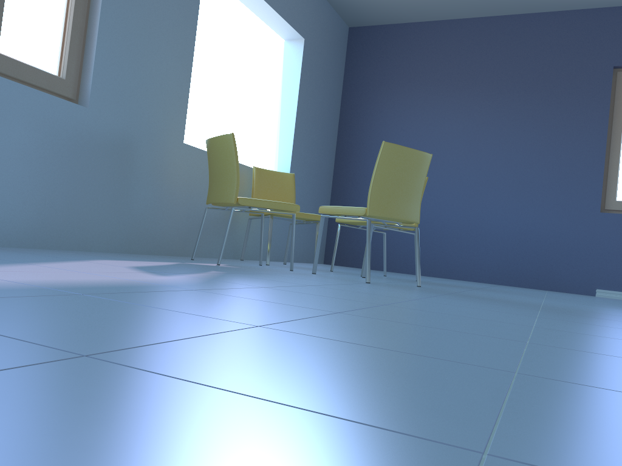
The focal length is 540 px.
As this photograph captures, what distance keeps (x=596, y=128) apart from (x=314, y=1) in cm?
271

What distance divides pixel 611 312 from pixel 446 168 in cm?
294

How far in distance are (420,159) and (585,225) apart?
2.60 meters

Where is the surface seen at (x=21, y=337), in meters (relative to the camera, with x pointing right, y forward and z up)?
(-0.32, 0.60, -0.12)

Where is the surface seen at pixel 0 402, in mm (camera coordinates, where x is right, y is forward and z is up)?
(-219, 380, -120)

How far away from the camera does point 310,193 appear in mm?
5142

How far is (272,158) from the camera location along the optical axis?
15.7 ft

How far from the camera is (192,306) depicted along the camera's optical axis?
1.03m

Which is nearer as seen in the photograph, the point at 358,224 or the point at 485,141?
the point at 358,224

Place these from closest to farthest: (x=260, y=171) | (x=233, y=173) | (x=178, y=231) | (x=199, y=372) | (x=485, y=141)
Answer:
(x=199, y=372), (x=233, y=173), (x=178, y=231), (x=260, y=171), (x=485, y=141)

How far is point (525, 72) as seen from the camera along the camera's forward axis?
193 inches

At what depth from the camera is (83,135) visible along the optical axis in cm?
266

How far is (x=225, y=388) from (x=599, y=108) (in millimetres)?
5024

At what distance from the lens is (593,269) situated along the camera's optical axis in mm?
4561

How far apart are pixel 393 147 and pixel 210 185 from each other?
3.57 feet

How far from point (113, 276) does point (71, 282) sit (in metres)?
0.27

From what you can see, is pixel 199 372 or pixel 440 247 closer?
pixel 199 372

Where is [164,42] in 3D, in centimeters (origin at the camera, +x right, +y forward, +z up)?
(-85, 313, 111)

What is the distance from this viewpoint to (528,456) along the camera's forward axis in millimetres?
388

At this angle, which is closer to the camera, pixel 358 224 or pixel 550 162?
pixel 358 224

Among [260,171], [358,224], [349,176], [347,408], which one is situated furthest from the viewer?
[349,176]

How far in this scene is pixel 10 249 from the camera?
2207 millimetres

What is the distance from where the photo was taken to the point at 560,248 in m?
4.68
